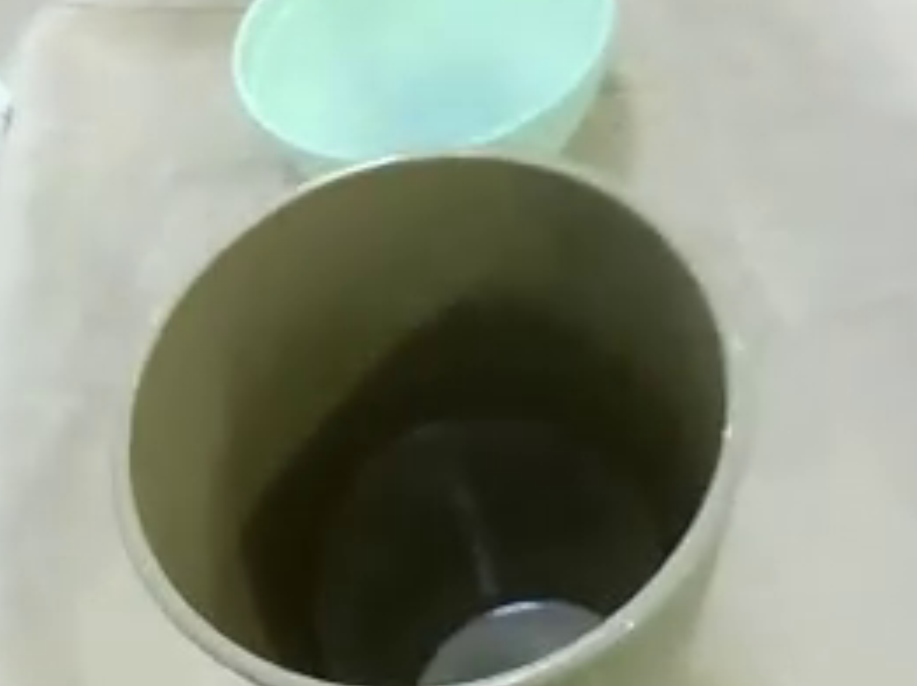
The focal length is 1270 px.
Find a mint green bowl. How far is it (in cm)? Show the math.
Position in the image: (449, 26)
Opposite edges: (237, 50), (614, 23)
Size in the image = √((614 − 237)² + (50 − 23)²) = 378 px
Actual size ≈ 11.3 cm
Distance = focal length × actual size / size in the image = 1270 × 11.3 / 378 = 38.0 cm
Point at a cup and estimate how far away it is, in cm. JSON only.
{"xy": [411, 593], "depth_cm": 26.0}
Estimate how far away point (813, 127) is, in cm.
37.5
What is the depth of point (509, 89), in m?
0.378
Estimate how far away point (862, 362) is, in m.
0.337
